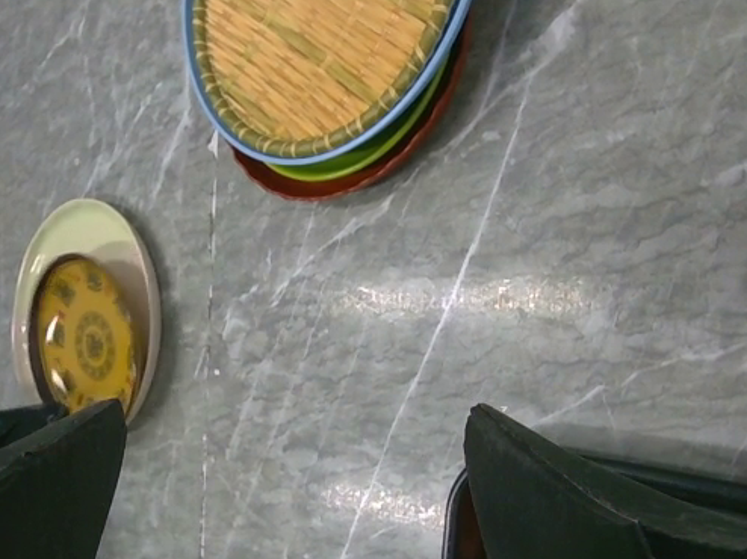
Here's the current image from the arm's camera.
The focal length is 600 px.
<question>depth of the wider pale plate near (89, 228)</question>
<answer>roughly 497 millimeters</answer>
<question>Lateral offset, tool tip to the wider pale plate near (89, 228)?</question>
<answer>183 millimeters left</answer>
